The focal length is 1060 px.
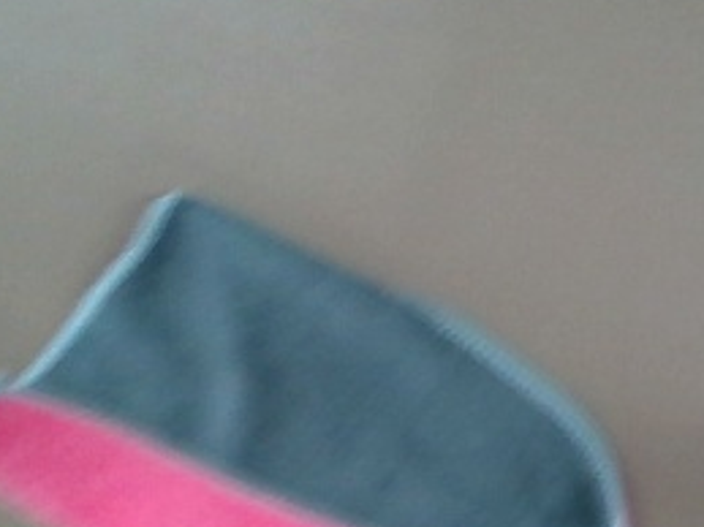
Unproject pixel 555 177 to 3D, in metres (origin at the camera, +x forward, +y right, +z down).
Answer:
(0.415, 0.080, -0.033)

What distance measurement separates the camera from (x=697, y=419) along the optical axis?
41.6 cm

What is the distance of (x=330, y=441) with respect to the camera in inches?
17.20

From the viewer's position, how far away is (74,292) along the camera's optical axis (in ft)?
1.459

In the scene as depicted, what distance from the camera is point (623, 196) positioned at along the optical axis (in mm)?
412

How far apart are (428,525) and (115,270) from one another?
0.540 ft

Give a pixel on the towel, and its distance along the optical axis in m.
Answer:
(303,525), 0.442 m

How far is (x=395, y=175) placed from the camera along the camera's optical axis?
16.66 inches

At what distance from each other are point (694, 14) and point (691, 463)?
0.585 feet

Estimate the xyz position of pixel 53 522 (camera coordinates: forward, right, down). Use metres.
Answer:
(0.456, -0.126, 0.111)

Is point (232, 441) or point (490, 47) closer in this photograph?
point (490, 47)

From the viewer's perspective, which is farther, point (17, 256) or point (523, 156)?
point (17, 256)

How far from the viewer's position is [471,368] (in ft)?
1.399

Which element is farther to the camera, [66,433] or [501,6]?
[66,433]

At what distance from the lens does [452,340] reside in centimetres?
42.6

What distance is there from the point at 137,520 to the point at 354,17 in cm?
22.5

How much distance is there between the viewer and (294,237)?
0.431 meters

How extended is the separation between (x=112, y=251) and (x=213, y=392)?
6.9cm
